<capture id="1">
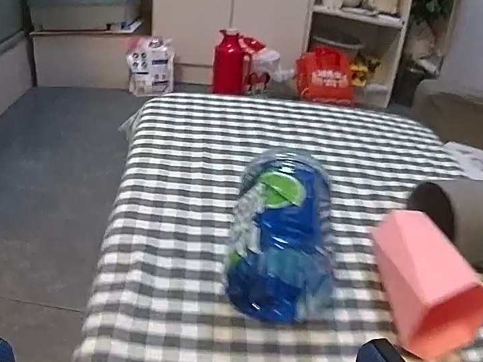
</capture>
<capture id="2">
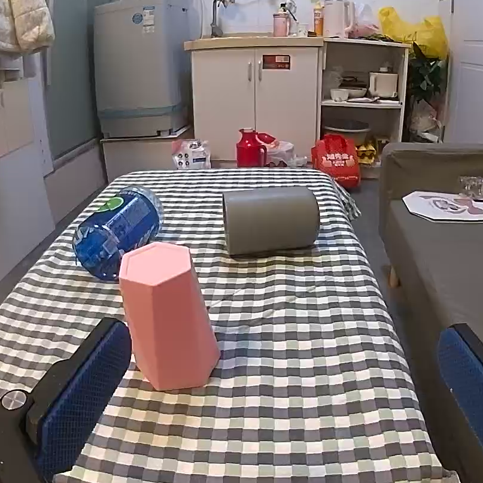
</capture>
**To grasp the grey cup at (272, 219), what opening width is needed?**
0.074 m

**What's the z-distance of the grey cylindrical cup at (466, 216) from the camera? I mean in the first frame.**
0.251 m

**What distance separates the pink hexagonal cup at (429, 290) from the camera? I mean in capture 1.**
0.207 m

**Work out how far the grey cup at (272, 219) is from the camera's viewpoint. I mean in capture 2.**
0.388 m

